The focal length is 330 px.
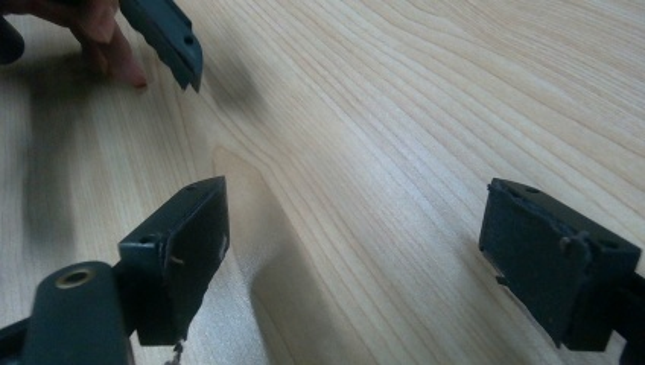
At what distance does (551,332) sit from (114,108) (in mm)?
195

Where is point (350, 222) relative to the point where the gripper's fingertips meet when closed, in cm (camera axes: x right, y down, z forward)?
(0.1, 0.8, 0.3)

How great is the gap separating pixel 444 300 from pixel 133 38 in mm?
217

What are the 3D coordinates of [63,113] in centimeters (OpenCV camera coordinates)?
(-13.5, -3.6, 17.1)

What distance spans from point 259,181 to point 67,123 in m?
0.11

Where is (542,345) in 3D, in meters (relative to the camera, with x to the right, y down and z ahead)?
(0.060, 0.044, 0.089)

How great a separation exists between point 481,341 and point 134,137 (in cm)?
16.0

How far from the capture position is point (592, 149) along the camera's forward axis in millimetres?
118

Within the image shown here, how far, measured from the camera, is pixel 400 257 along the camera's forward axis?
10.7 cm

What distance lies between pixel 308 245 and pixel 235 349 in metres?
0.04

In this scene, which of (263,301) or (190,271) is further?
(263,301)

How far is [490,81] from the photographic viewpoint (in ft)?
0.46

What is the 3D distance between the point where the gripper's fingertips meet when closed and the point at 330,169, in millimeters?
21

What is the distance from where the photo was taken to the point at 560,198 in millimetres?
110

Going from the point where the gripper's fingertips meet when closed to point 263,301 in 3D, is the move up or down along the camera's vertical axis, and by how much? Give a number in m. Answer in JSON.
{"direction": "down", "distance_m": 0.032}

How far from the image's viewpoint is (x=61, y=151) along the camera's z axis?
156mm

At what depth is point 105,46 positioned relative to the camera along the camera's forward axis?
166 mm

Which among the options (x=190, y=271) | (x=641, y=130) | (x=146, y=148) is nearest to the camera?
(x=190, y=271)

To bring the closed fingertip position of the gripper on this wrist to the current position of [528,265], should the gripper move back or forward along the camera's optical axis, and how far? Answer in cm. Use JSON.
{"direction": "back", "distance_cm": 3.9}

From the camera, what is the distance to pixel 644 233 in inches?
3.95

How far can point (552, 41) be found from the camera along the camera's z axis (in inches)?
5.85

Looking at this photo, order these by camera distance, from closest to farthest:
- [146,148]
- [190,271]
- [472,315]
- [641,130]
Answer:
[190,271]
[472,315]
[641,130]
[146,148]

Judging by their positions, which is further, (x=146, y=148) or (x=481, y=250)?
(x=146, y=148)

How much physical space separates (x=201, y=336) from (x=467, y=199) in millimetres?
98

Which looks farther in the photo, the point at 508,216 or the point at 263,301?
the point at 263,301

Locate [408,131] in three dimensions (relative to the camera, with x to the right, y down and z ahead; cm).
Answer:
(3.5, -2.0, 13.3)

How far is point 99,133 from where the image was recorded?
0.523 ft
